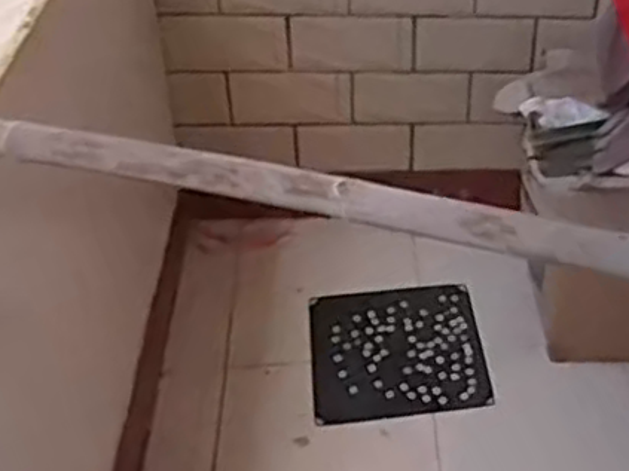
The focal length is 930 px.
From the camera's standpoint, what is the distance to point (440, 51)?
1.92 meters

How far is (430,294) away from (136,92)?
73.4 cm

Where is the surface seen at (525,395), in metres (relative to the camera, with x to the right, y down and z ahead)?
(0.400, 0.306, 1.745)

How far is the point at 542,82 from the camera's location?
6.223 feet

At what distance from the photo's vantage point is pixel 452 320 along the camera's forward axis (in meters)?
1.93

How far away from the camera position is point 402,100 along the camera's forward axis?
2.00 m

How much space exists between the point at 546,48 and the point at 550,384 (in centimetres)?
68.6

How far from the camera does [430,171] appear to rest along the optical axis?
2.08 m

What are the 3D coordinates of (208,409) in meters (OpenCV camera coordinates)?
(-0.188, 0.322, 1.834)

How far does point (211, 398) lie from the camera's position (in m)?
1.85

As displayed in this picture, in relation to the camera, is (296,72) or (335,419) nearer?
(335,419)

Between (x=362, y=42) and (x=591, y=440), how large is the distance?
923mm

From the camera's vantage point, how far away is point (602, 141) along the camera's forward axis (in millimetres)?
1579

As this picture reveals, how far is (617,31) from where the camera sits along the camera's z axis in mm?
1564

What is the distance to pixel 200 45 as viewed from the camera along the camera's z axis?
6.402 ft

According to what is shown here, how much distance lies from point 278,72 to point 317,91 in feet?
0.30

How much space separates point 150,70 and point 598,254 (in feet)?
4.46

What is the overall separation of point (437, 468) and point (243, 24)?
95.7 centimetres

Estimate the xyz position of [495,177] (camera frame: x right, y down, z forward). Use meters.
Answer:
(0.399, -0.127, 2.022)
